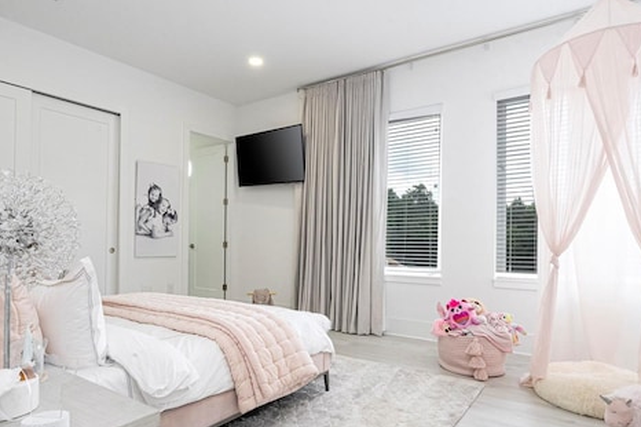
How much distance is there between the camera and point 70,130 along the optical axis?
4081mm

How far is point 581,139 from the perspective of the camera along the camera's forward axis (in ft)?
9.28

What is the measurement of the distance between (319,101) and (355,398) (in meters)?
3.59

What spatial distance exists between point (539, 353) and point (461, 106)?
2483mm

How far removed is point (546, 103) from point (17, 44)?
14.5 feet

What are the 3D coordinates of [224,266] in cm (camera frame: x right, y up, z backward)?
(-138, -77, -582)

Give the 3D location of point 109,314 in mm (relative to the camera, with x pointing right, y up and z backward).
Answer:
(-1348, -648, -2545)

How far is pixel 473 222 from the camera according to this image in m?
4.10

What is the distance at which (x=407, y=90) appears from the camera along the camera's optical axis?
462 cm

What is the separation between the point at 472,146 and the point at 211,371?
11.0 ft

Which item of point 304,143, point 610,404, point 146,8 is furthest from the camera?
point 304,143

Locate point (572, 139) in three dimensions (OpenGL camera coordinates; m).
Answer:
(1.70, 0.49, -2.86)

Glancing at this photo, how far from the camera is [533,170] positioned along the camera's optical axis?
9.98ft

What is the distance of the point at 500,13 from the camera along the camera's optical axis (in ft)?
11.9

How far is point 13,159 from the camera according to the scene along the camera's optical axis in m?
3.60

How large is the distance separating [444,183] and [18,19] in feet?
13.9

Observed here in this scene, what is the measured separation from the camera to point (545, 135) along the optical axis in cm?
298

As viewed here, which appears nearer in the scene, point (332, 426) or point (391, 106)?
point (332, 426)

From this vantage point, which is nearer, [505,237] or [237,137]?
[505,237]

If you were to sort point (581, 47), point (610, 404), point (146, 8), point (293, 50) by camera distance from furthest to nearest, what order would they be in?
1. point (293, 50)
2. point (146, 8)
3. point (581, 47)
4. point (610, 404)

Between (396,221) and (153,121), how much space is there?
306 cm

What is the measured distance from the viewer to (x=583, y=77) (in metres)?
2.76

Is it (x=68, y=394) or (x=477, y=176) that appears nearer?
(x=68, y=394)
